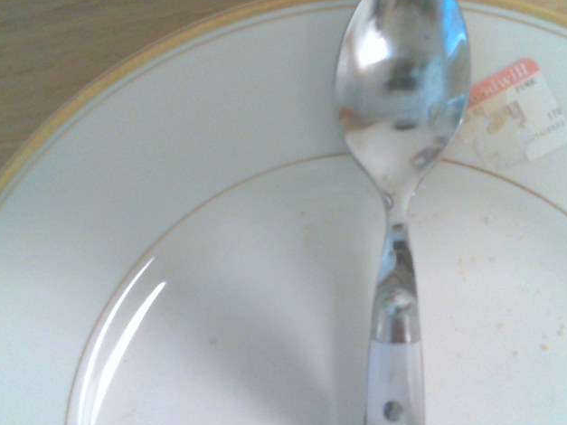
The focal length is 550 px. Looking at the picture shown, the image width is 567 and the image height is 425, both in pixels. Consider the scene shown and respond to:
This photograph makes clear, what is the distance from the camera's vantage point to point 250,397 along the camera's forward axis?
0.164 m

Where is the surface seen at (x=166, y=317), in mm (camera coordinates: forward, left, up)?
(169, 36, -32)

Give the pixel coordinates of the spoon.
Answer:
(404, 130)

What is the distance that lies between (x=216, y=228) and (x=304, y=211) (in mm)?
27

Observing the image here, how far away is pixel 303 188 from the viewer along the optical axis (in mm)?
168

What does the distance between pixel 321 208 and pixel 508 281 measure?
2.25 inches

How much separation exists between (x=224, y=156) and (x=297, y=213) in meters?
0.028

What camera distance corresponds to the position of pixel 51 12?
0.576ft

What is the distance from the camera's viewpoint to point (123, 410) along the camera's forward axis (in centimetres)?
16.7

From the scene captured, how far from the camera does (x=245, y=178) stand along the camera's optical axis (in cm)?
16.8

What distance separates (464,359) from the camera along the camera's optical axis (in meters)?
0.158

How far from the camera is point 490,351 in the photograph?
0.158m

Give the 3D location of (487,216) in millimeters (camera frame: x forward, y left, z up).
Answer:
(159, -59, -1)

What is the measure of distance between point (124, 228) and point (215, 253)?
2.9 centimetres

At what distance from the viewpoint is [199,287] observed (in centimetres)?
16.8
